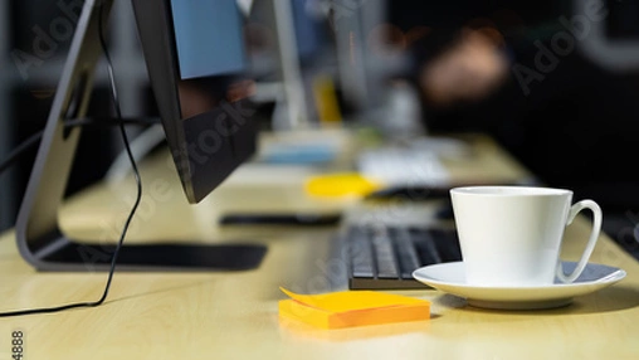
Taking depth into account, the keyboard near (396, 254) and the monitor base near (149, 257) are 20.9 cm apart.
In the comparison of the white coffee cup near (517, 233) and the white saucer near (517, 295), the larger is the white saucer.
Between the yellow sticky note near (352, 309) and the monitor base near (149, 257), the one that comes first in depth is the yellow sticky note.
